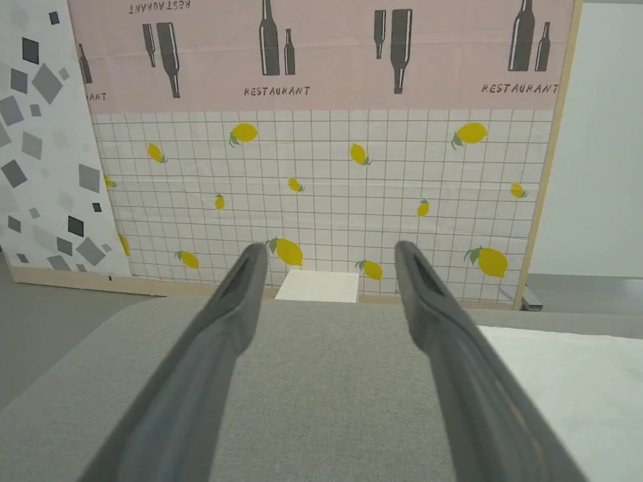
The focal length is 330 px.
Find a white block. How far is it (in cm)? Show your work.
Pixel: (307, 285)
Edge pixels: (282, 284), (357, 287)
Span in pixels = sqrt((357 - 282)^2 + (287 - 284)^2) = 75 px
True span ≈ 21.8 cm
Distance = focal length * true span / span in pixels = 330 * 21.8 / 75 = 95.9 cm
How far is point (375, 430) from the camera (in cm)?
29.1
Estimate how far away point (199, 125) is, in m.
0.918
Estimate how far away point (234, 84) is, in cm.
86.0
